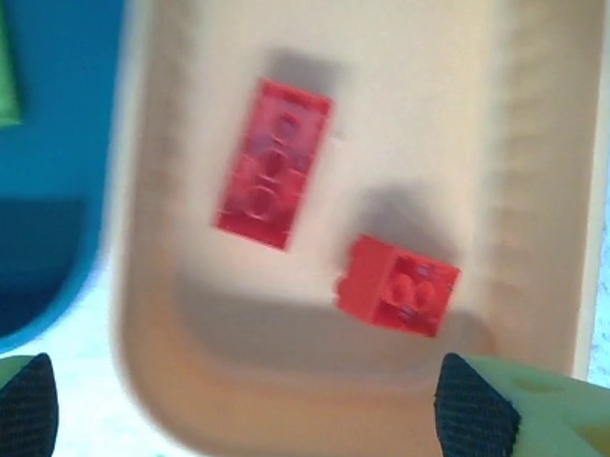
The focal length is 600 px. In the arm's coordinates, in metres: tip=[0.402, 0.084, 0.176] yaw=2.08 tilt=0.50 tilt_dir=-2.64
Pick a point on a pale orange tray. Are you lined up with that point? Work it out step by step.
Pale orange tray: at (402, 6)
Where the gripper would land: (243, 258)
Gap right in the picture: about 0.072 m
Gap up in the picture: about 0.110 m
Picture right, in the arm's axes = (cos(yaw), sin(yaw)) = (cos(2.08), sin(2.08)) = (-0.487, 0.873)
Picture up, in the arm's axes = (-sin(yaw), cos(yaw)) = (-0.873, -0.487)
Move = gap right * picture right + gap up * picture up = 0.072 * (-0.487, 0.873) + 0.110 * (-0.873, -0.487) = (-0.131, 0.009) m
New position = tip + move = (0.402, 0.084) + (-0.131, 0.009) = (0.271, 0.093) m
Length of the move = sqrt((-0.131)^2 + 0.009^2) = 0.131 m
Lined up (within 0.02 m)? 0.131 >= 0.02, so no
